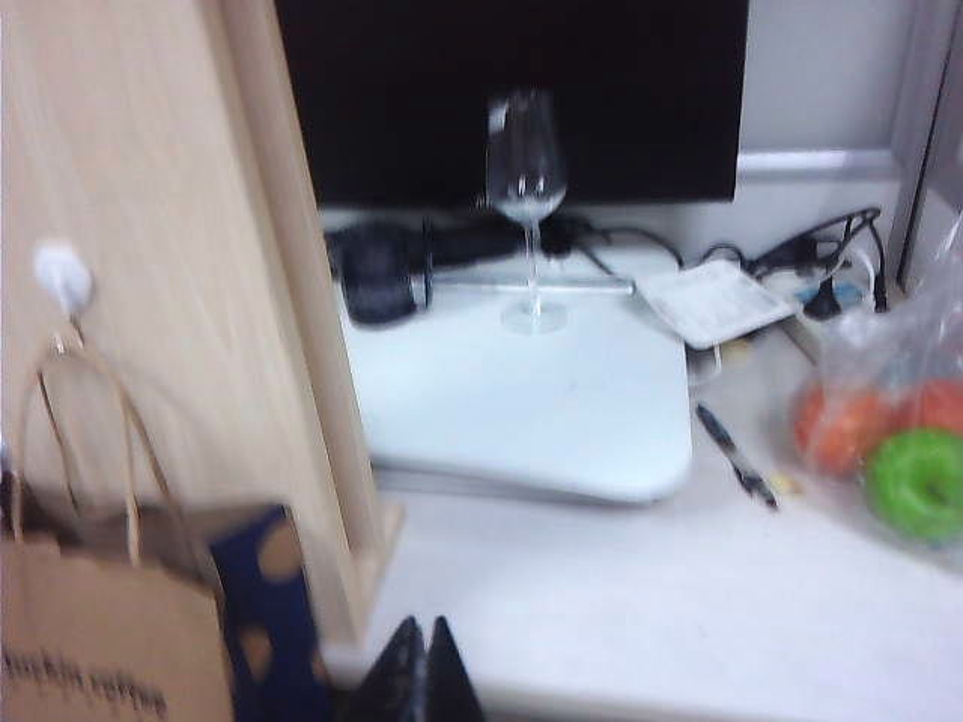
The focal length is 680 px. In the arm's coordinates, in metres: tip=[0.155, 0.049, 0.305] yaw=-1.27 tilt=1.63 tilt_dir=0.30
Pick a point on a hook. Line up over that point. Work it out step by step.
Hook: pixel (62, 274)
Where the gripper would land: below the image
Gap right in the image ≈ -0.208 m
Gap up in the image ≈ 0.243 m
Image right, in the arm's axes = (cos(yaw), sin(yaw)) = (cos(-1.27), sin(-1.27)) = (0.296, -0.955)
Image up, in the arm's axes = (-sin(yaw), cos(yaw)) = (0.955, 0.296)
Move = gap right × image right + gap up × image up = -0.208 × (0.296, -0.955) + 0.243 × (0.955, 0.296) = (0.170, 0.271) m
Target = tip + move = (0.155, 0.049) + (0.170, 0.271) = (0.325, 0.320) m
Distance to move = √(0.170² + 0.271²) = 0.320 m
Lined up already (within 0.02 m)? 0.320 ≥ 0.02, so no
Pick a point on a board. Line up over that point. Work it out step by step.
Board: pixel (152, 179)
Where the gripper would land: below the image
Gap right in the image ≈ -0.147 m
Gap up in the image ≈ 0.240 m
Image right, in the arm's axes = (cos(yaw), sin(yaw)) = (cos(-1.27), sin(-1.27)) = (0.296, -0.955)
Image up, in the arm's axes = (-sin(yaw), cos(yaw)) = (0.955, 0.296)
Move = gap right × image right + gap up × image up = -0.147 × (0.296, -0.955) + 0.240 × (0.955, 0.296) = (0.186, 0.211) m
Target = tip + move = (0.155, 0.049) + (0.186, 0.211) = (0.341, 0.260) m
Distance to move = √(0.186² + 0.211²) = 0.281 m
Lined up already (within 0.02 m)? 0.281 ≥ 0.02, so no
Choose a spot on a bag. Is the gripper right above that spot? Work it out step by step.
Bag: pixel (91, 646)
Where the gripper would land: below the image
Gap right in the image ≈ -0.227 m
Gap up in the image ≈ 0.177 m
Image right, in the arm's axes = (cos(yaw), sin(yaw)) = (cos(-1.27), sin(-1.27)) = (0.296, -0.955)
Image up, in the arm's axes = (-sin(yaw), cos(yaw)) = (0.955, 0.296)
Move = gap right × image right + gap up × image up = -0.227 × (0.296, -0.955) + 0.177 × (0.955, 0.296) = (0.102, 0.269) m
Target = tip + move = (0.155, 0.049) + (0.102, 0.269) = (0.257, 0.318) m
Distance to move = √(0.102² + 0.269²) = 0.288 m
Lined up (within 0.02 m)? 0.288 ≥ 0.02, so no
